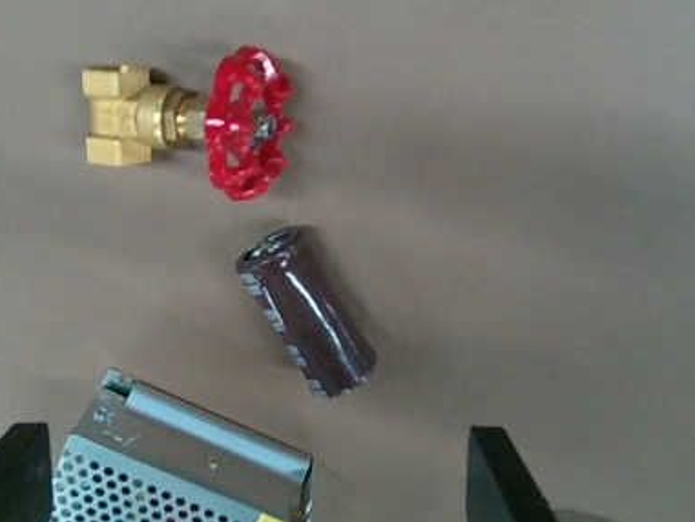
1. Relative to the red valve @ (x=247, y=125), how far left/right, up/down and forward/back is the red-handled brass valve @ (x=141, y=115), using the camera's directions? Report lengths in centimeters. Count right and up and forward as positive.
[-3.8, +0.5, +2.0]
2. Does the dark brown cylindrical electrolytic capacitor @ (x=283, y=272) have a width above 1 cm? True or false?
True
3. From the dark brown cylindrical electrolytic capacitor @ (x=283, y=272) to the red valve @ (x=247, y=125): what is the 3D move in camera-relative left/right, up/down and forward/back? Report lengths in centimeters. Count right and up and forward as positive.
[-1.1, +5.0, -2.9]
